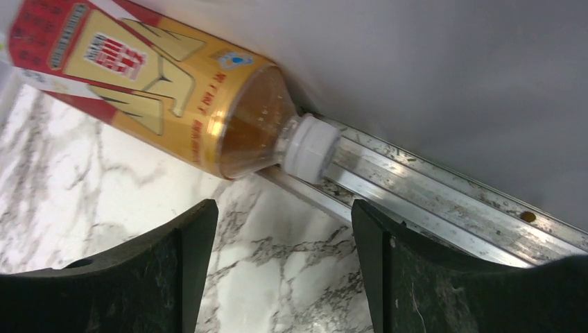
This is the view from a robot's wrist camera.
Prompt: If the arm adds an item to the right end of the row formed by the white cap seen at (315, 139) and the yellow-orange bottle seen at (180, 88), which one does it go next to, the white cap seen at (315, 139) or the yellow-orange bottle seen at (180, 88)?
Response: The white cap

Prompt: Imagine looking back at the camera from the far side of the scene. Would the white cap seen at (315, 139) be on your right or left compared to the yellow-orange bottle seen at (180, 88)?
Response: Left

